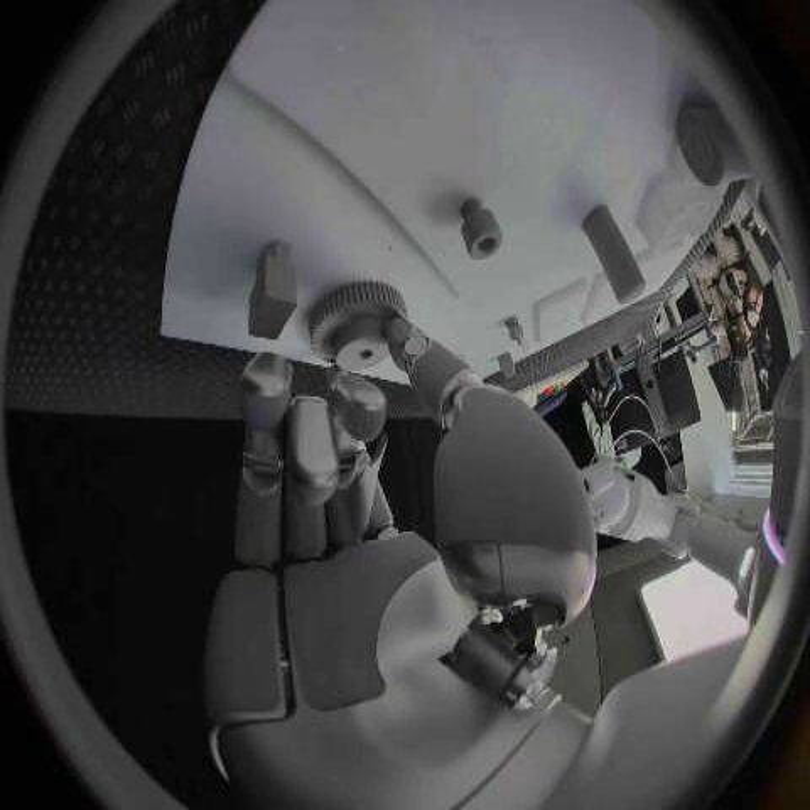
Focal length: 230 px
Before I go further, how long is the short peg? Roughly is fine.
18 millimetres.
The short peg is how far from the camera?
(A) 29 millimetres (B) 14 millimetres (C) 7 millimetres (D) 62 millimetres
D
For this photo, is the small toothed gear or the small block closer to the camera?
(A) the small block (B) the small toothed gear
A
